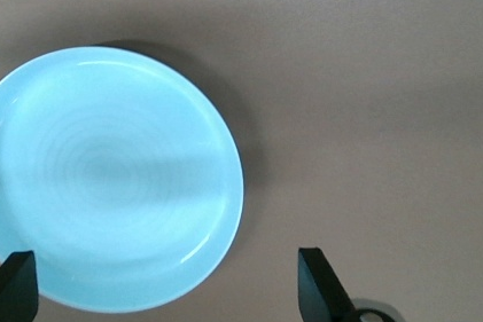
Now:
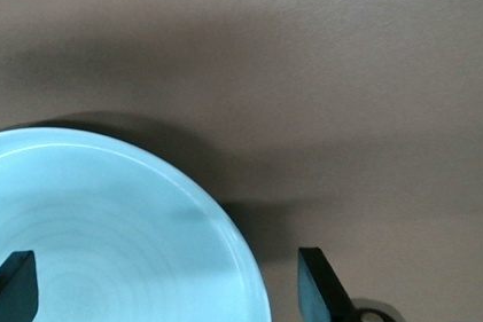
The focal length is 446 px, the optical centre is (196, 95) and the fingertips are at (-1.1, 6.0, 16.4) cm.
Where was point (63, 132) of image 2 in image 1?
[111, 50]
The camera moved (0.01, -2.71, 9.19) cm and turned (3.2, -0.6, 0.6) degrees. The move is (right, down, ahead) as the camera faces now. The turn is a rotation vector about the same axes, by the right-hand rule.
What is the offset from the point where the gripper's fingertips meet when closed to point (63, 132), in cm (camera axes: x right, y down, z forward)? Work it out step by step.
Same point in image 1: (111, 50)
Lens distortion: small
Without the rotation = (111, 50) rotated by (-3.2, 0.6, -0.6) degrees = (116, 76)
Shift in y = 76 - 132 = -56 px
Pixels from centre = 76 - 95 = -19 px
Depth = (focal length · move down - pixels from centre · move ahead) / shift = (446 · (-2.71) - (-19) · 9.19) / (-56) = (-1208.66 - (-174.61)) / (-56) = -1034.05 / (-56) = 18.5 cm
Right of the camera = (x - centre x) · depth / focal length = (63 - 196) · 18.5 / 446 = -5.5 cm
Down from the camera = (y - centre y) · depth / focal length = (132 - 95) · 18.5 / 446 = 1.5 cm
From the fingertips = (right, down, depth) - fingertips = (-5.5, 1.5, 18.5) - (-1.1, 6.0, 16.4) = (-4.4, -4.5, 2.1) cm
If I closed now, would that point be between the fingertips? no
